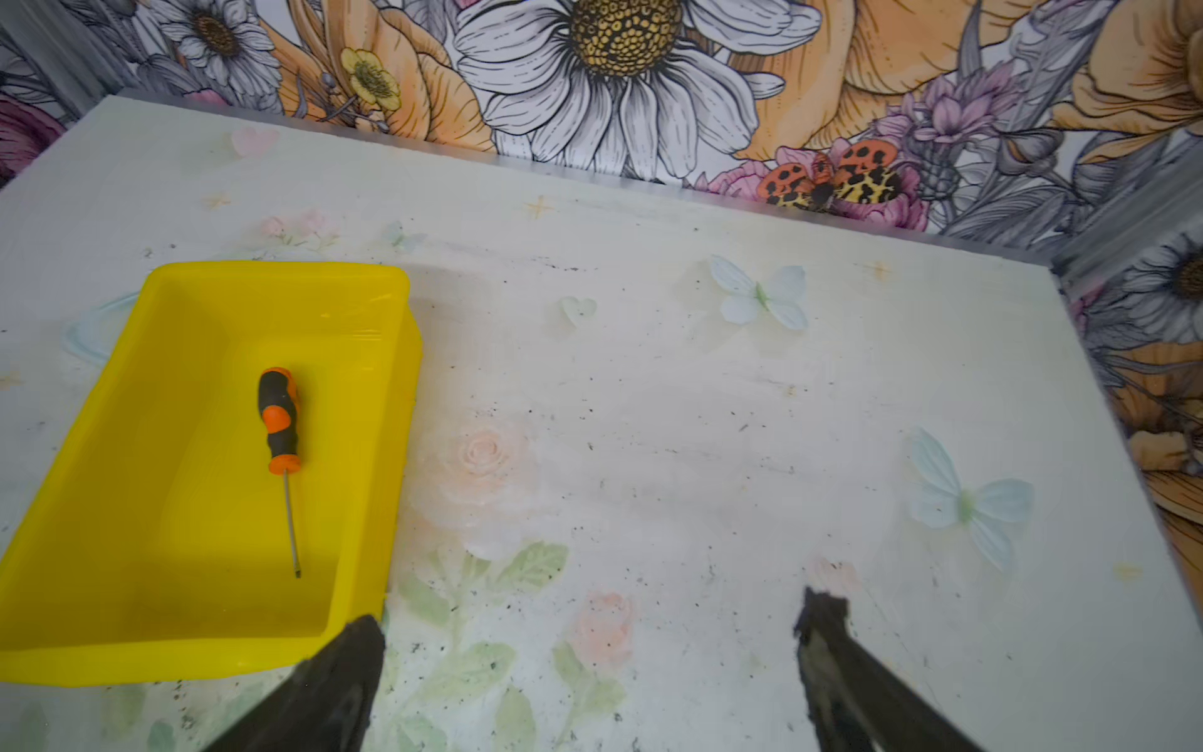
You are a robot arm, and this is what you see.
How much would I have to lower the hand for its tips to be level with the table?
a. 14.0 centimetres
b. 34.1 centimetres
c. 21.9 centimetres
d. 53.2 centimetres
c
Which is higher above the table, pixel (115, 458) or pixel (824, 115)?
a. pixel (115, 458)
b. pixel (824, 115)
b
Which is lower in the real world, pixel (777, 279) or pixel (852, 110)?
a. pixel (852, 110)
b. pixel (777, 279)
b
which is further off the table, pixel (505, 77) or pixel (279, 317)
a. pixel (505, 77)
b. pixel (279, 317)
a
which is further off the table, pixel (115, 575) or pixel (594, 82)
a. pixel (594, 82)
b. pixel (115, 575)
a
